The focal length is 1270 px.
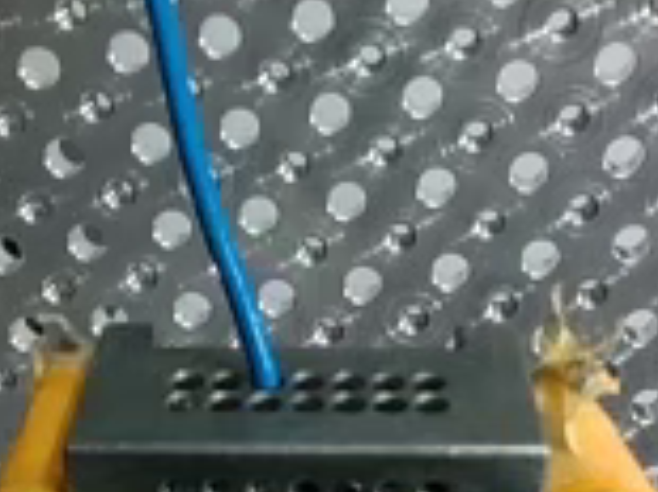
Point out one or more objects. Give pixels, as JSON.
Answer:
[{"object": "grey connector", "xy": [299, 438]}, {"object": "blue cable", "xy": [180, 99]}]

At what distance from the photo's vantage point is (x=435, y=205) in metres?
0.281

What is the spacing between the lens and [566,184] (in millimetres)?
277

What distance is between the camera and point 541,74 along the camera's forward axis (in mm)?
270

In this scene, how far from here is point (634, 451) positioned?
298mm

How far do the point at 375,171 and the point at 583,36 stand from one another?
52 mm

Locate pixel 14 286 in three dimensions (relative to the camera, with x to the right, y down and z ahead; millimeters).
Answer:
(-73, 9, 294)

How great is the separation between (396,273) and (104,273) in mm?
67

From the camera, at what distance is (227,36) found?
27.2 cm

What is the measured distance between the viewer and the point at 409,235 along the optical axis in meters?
0.284

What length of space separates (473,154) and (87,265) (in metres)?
0.091

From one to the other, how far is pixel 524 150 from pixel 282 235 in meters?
0.056

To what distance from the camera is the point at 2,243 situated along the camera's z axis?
29.3 centimetres

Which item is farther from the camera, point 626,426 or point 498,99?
point 626,426

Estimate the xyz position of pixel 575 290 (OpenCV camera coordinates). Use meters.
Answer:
(0.055, 0.010, 0.285)

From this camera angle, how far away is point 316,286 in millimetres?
289
